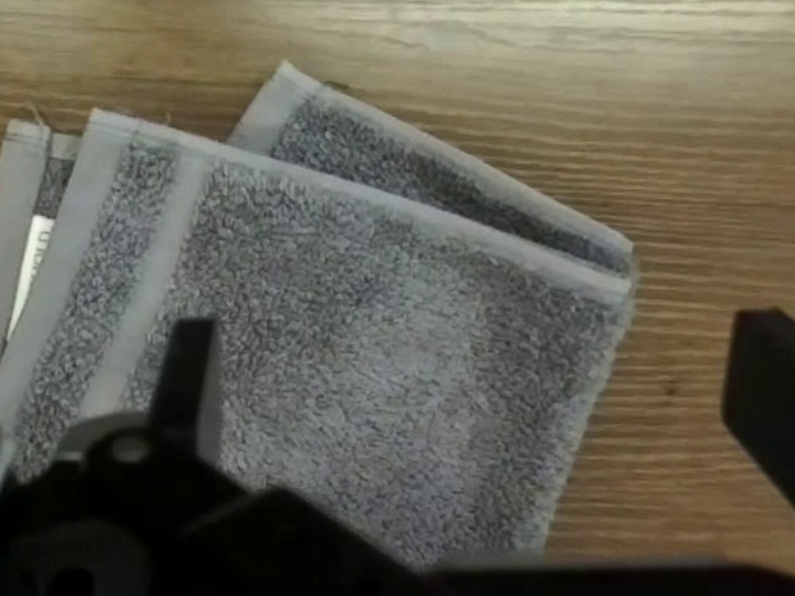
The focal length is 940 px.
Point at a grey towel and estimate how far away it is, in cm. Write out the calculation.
Position in the image: (424, 333)
Opposite edges: (36, 285), (578, 441)
Size in the image = √((578 − 36)² + (441 − 285)²) = 564 px
Real size ≈ 17.5 cm
Depth = focal length × real size ÷ size in the image = 940 × 17.5 ÷ 564 = 29.2 cm
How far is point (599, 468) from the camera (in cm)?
30.3
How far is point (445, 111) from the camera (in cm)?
29.6
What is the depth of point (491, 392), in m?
0.289
